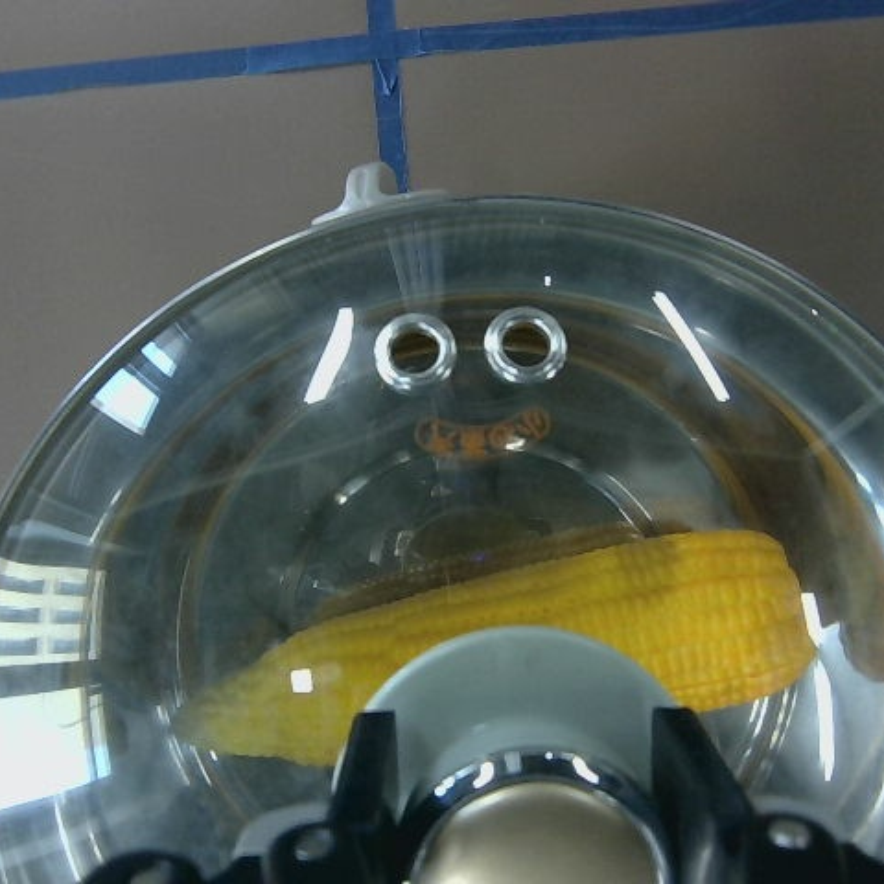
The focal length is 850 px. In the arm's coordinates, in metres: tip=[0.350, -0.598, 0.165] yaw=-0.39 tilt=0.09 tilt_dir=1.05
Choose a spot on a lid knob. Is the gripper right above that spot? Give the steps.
Lid knob: pixel (518, 844)
Where the gripper would land: (523, 756)
Offset right in the image ≈ -0.003 m
Offset up in the image ≈ -0.001 m
Image right, in the arm's axes = (cos(yaw), sin(yaw)) = (cos(-0.39), sin(-0.39)) = (0.925, -0.380)
Image up, in the arm's axes = (-sin(yaw), cos(yaw)) = (0.380, 0.925)
Move = offset right × image right + offset up × image up = -0.003 × (0.925, -0.380) + (-0.001) × (0.380, 0.925) = (-0.003, 0.000) m
Target = tip + move = (0.350, -0.598) + (-0.003, 0.000) = (0.347, -0.598) m
Length of the move = √((-0.003)² + 0.000²) = 0.003 m
Lined up (within 0.02 m)? 0.003 < 0.02, so yes
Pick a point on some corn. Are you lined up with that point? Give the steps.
Corn: pixel (601, 606)
Where the gripper would land: (523, 756)
Offset right in the image ≈ 0.028 m
Offset up in the image ≈ 0.014 m
Image right, in the arm's axes = (cos(yaw), sin(yaw)) = (cos(-0.39), sin(-0.39)) = (0.925, -0.380)
Image up, in the arm's axes = (-sin(yaw), cos(yaw)) = (0.380, 0.925)
Move = offset right × image right + offset up × image up = 0.028 × (0.925, -0.380) + 0.014 × (0.380, 0.925) = (0.031, 0.002) m
Target = tip + move = (0.350, -0.598) + (0.031, 0.002) = (0.381, -0.596) m
Length of the move = √(0.031² + 0.002²) = 0.031 m
Lined up (within 0.02 m)? 0.031 ≥ 0.02, so no
